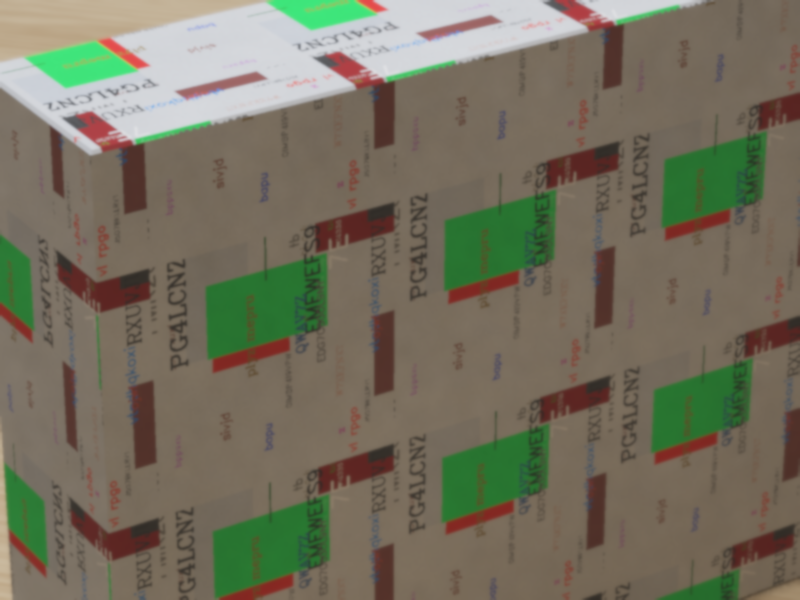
Is the spot at (100, 527) less than 50 inches away from where the picture was taken? Yes or no?
yes
Say the depth of the spot at (295, 126). (in inches)
about 26.8 inches
Camera distance of the spot at (414, 184)? (in inches)
about 27.8 inches
Is the spot at (429, 325) less than 60 inches away from where the picture was taken? Yes or no?
yes
If I'm looking through this camera, how far away is the spot at (510, 254)? (in inches)
about 28.7 inches
Estimate the distance that separates the spot at (630, 31) and the spot at (510, 254). (in inches)
about 2.3 inches
